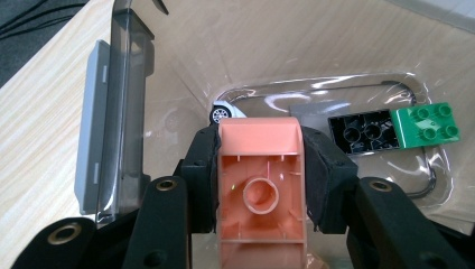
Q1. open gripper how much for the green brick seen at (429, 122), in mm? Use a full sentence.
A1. The physical width of the green brick seen at (429, 122) comes out to 32 mm.

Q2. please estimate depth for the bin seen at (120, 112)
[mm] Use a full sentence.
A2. The z-distance from the camera to the bin seen at (120, 112) is 105 mm.

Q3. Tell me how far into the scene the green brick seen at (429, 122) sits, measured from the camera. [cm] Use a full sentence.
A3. The green brick seen at (429, 122) lies at roughly 18.8 cm from the camera.

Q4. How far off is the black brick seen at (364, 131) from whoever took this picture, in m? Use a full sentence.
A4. Relative to the camera, the black brick seen at (364, 131) sits at a depth of 0.189 m.

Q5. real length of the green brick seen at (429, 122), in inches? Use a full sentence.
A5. End to end, the green brick seen at (429, 122) spans about 1.8 in.

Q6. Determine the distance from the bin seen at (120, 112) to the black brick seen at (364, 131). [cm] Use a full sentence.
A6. Taking depth into account, the bin seen at (120, 112) and the black brick seen at (364, 131) are 17.2 cm apart.

